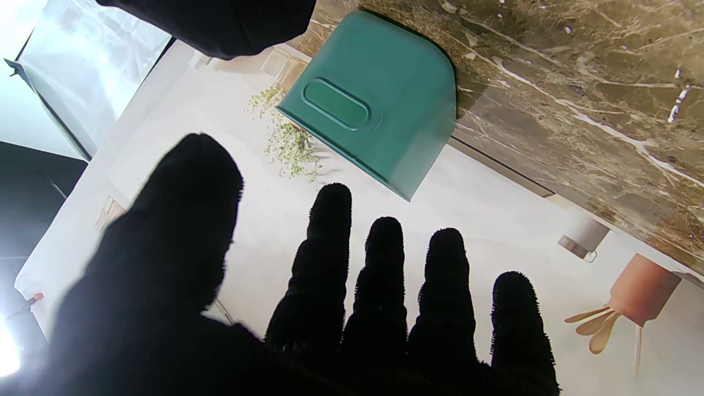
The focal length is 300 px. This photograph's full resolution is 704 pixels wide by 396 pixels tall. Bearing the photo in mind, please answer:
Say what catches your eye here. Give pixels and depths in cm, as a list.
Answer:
- green container (379, 99): 29.9 cm

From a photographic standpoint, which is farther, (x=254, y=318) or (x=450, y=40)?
(x=254, y=318)

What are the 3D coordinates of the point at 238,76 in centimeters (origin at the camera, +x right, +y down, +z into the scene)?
(-34.6, -37.2, 88.3)

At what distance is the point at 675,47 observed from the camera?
15.8cm

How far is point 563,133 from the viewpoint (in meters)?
0.306

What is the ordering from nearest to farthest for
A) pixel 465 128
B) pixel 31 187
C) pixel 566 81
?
1. pixel 566 81
2. pixel 465 128
3. pixel 31 187

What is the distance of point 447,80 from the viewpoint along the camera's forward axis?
0.319 m

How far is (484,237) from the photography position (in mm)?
584

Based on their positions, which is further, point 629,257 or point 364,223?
point 364,223

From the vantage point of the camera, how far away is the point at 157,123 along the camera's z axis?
0.972 meters

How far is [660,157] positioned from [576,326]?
0.375 meters

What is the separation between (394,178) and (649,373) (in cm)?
51.1

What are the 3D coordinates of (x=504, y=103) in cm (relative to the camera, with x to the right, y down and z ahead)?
(16.2, -10.8, 32.7)

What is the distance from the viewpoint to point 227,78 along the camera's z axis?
89.8 cm

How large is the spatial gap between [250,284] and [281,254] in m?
0.119

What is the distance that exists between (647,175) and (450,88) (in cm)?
20.4

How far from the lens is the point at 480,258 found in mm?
579

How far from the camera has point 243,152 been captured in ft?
2.718
